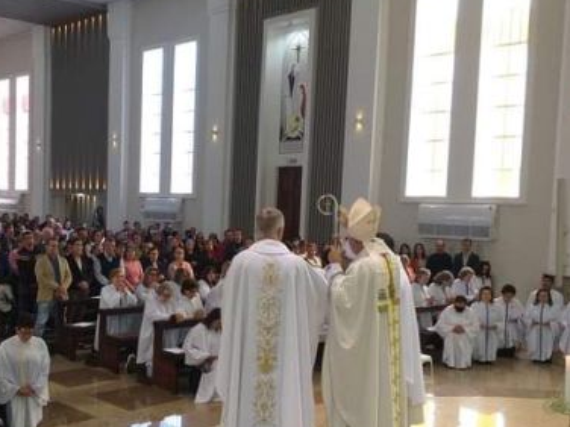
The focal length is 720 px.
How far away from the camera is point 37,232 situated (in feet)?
42.4

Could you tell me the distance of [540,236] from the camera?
1187 cm

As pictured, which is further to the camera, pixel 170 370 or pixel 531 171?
pixel 531 171

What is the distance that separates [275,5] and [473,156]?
560cm

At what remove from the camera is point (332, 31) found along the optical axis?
14.4 meters

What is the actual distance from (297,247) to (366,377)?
6.45 meters

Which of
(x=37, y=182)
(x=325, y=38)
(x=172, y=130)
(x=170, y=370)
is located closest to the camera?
(x=170, y=370)

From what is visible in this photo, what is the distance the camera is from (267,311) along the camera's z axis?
473 centimetres

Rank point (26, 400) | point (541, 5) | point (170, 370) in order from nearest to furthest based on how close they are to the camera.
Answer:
1. point (26, 400)
2. point (170, 370)
3. point (541, 5)

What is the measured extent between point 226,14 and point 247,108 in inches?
88.3

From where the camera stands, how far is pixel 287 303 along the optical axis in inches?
186

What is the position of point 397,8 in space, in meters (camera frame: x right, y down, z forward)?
(2.06, -3.78, 13.55)

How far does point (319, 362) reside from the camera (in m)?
9.08

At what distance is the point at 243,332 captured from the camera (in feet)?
15.5

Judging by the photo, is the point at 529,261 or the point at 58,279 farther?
the point at 529,261

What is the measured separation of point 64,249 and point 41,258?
1.40m

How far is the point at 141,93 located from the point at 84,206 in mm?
4348

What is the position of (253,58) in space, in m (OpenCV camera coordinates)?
(-0.69, -3.40, 15.80)

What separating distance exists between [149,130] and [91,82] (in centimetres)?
272

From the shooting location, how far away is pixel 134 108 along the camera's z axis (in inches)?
749

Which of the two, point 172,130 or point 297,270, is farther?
point 172,130

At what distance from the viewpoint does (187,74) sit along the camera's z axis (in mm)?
17827

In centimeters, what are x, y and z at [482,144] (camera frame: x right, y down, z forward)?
(337, -118, 1274)
